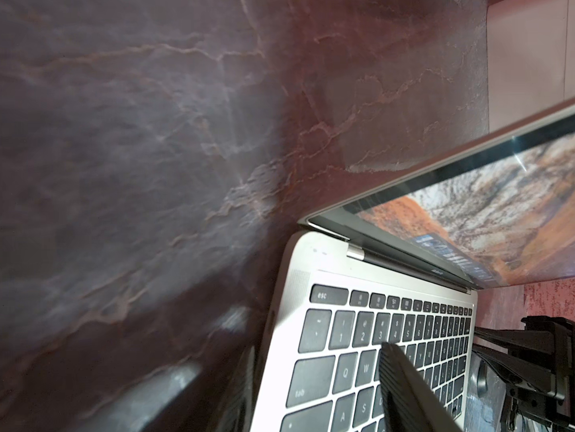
Estimate the left/right move needed to align the gripper with the laptop at x=574, y=194. Answer: I'd say 0.087 m right.
What is the forward (approach-axis) distance from the jaw tips to the laptop at x=574, y=194? Answer: Close to 0.020 m.
Determine, in the wrist camera frame, whether the TCP must shift up or down to point straight at the laptop at x=574, y=194. Answer: Should be up.
